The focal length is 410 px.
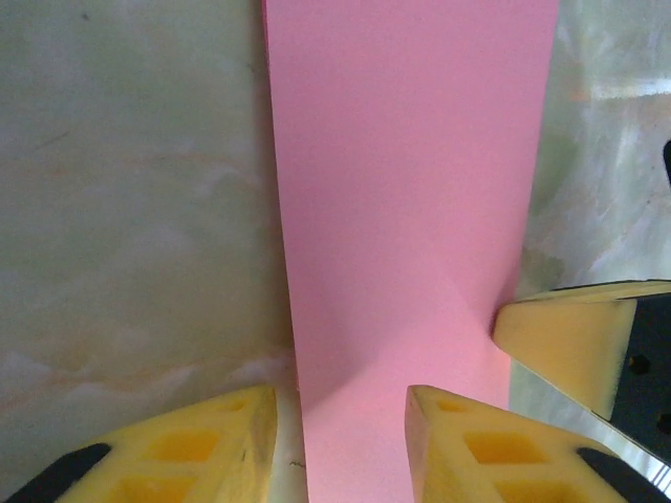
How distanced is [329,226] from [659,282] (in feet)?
0.437

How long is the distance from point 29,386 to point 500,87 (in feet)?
0.443

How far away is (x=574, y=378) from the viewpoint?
0.123 meters

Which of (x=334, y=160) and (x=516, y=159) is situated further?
(x=516, y=159)

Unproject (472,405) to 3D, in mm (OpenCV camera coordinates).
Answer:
(26, 30, 79)

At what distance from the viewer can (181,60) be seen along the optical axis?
0.069 m

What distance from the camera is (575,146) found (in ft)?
0.523

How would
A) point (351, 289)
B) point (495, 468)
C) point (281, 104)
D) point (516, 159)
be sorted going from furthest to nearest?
point (516, 159)
point (351, 289)
point (281, 104)
point (495, 468)

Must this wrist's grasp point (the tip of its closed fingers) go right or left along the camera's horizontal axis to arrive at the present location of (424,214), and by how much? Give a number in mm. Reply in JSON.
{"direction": "right", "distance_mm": 23}

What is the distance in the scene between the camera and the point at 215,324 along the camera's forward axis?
0.272 ft

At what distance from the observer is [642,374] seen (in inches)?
4.58

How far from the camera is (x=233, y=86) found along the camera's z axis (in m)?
0.075

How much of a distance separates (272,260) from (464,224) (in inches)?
2.63

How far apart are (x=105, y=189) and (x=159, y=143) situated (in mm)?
12

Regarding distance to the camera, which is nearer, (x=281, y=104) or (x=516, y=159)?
(x=281, y=104)

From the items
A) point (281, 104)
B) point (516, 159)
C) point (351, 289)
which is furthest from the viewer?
point (516, 159)

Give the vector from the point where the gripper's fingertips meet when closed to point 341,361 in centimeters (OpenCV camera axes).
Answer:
(0.0, -0.1, 1.1)

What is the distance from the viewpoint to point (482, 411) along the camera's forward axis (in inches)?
2.98

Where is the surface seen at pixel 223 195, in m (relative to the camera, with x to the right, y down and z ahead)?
(-0.021, -0.011, 0.079)

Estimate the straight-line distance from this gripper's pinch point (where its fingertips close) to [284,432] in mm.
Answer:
20

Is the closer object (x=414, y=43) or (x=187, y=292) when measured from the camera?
(x=187, y=292)

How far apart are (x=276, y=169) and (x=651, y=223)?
24.6 cm

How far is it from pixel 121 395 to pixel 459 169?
3.98 inches

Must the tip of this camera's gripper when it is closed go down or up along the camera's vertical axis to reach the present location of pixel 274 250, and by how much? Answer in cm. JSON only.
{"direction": "up", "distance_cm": 3.0}

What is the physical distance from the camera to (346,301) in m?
0.103

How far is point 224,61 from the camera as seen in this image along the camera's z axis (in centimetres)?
7.3

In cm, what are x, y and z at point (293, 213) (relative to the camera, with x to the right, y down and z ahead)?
(-0.9, -0.8, 8.9)
